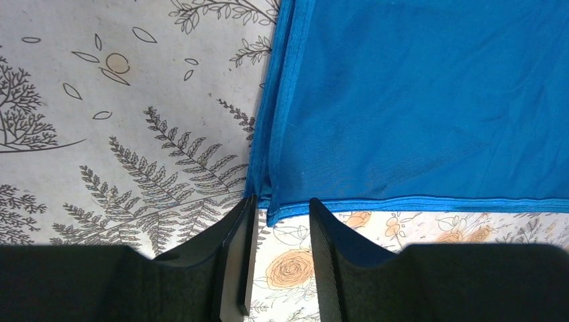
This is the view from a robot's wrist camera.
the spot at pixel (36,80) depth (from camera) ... 0.099 m.
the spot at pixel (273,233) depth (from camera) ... 0.175 m.
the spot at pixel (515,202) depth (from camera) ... 0.251 m.
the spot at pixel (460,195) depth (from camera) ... 0.220 m.
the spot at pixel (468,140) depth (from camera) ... 0.196 m.
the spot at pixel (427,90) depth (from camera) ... 0.162 m.
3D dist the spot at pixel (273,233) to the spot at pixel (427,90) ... 0.122 m.
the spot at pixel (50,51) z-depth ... 0.096 m.
